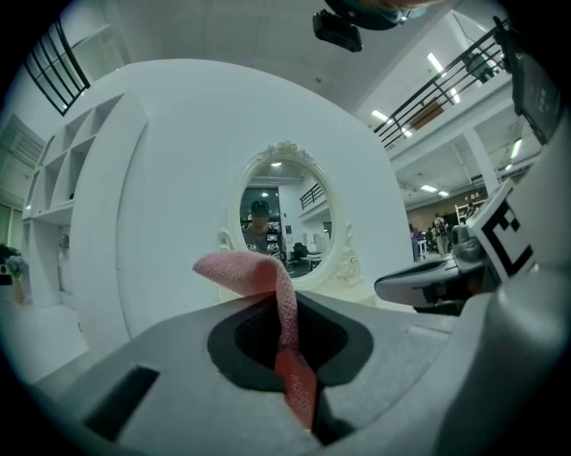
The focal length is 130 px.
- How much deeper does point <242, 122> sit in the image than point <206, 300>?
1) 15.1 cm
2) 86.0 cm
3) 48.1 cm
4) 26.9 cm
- 1) 15.1 cm
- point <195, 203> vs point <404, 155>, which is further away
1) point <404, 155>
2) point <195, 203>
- 1) point <404, 155>
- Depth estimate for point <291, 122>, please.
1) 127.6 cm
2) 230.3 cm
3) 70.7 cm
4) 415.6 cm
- 3) 70.7 cm
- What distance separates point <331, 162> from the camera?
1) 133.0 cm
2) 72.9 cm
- 2) 72.9 cm
